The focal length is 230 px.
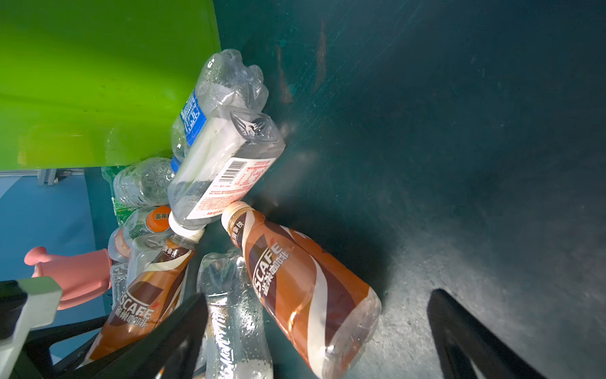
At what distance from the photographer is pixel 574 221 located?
0.355ft

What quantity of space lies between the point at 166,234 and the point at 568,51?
385 millimetres

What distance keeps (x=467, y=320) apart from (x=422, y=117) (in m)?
0.113

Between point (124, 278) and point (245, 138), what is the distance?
0.321 metres

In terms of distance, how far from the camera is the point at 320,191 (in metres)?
0.199

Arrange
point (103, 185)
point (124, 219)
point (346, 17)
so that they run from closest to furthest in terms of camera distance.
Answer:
point (346, 17), point (124, 219), point (103, 185)

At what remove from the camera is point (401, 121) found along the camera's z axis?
154mm

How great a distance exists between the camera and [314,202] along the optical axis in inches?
8.03

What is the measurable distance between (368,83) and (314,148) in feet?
0.214

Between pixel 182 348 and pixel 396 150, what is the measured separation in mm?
152

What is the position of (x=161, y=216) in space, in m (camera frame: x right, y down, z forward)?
(-0.192, 0.033, 0.319)

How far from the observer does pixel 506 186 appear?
0.123 metres

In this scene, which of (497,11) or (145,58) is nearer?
(497,11)

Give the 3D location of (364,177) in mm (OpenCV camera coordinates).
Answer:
(48, -10, 173)

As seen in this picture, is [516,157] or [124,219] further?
[124,219]

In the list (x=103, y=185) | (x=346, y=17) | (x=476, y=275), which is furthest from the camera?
(x=103, y=185)

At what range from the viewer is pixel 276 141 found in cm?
20.8

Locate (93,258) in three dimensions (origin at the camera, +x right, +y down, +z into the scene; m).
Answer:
(-0.493, 0.150, 0.565)

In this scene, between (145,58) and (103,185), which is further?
(103,185)

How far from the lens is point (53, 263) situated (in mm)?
516

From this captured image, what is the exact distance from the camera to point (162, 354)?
77mm

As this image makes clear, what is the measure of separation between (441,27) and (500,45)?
0.114 feet

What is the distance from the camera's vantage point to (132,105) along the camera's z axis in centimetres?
21.2
